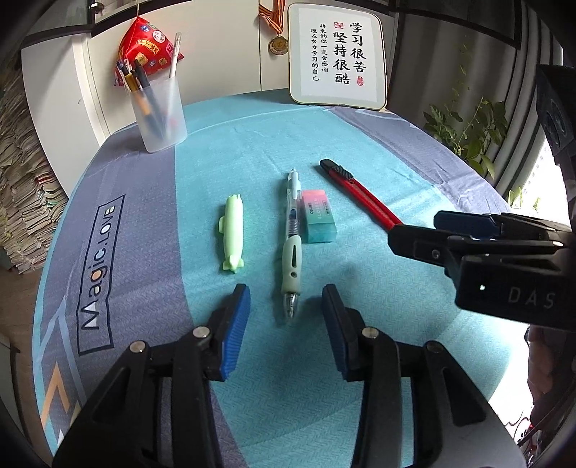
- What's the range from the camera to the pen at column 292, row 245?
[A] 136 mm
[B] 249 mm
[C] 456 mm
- A
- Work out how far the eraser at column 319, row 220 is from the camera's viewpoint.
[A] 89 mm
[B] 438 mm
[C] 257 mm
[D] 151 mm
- D
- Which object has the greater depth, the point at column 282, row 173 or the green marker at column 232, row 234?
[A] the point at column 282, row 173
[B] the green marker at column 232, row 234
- A
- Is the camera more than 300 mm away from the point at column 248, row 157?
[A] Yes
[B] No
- B
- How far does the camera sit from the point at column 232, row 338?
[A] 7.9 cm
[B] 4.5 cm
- A
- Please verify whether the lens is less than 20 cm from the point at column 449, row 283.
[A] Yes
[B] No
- A
